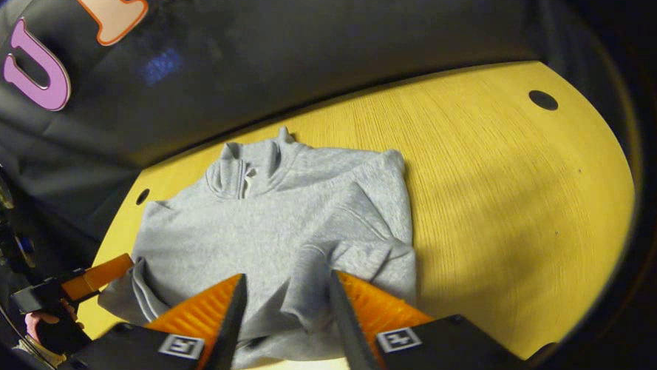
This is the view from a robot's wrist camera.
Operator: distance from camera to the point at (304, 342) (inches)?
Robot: 5.3
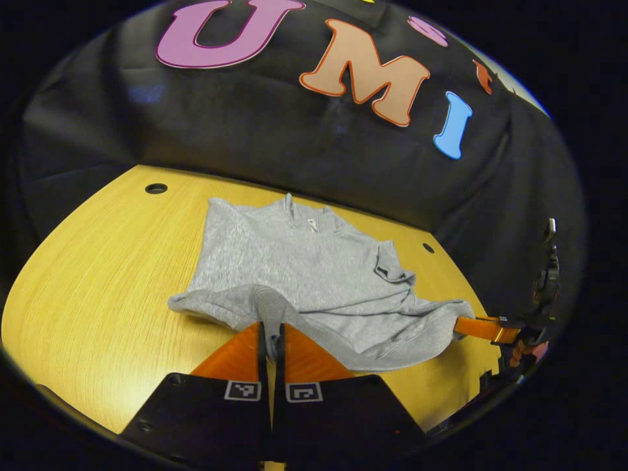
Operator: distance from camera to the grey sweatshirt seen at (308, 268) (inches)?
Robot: 11.8
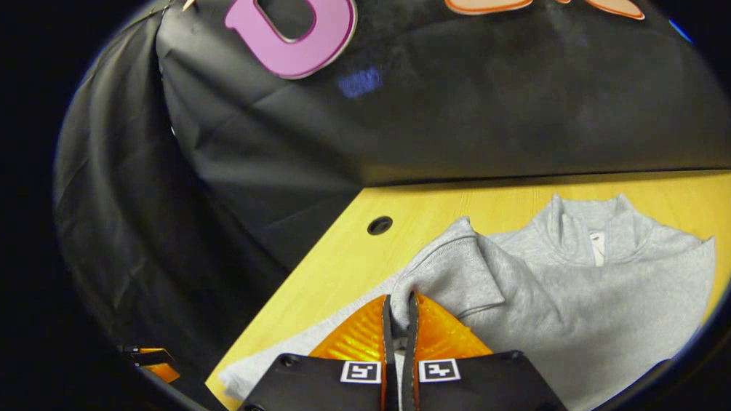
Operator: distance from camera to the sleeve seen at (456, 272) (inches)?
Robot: 5.2
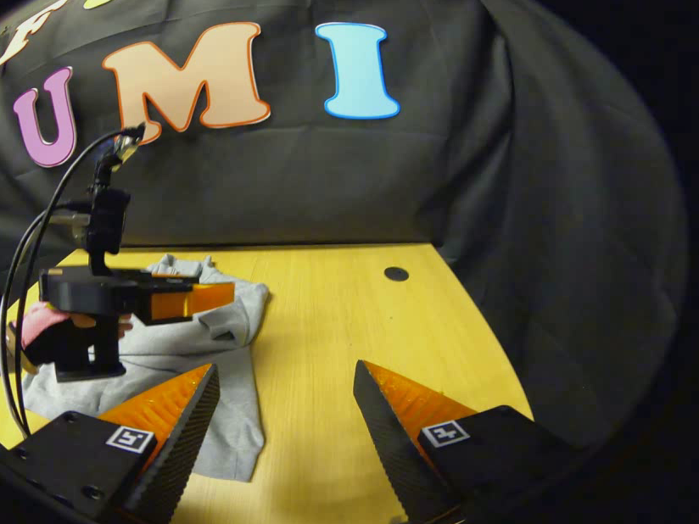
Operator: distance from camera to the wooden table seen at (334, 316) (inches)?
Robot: 17.8
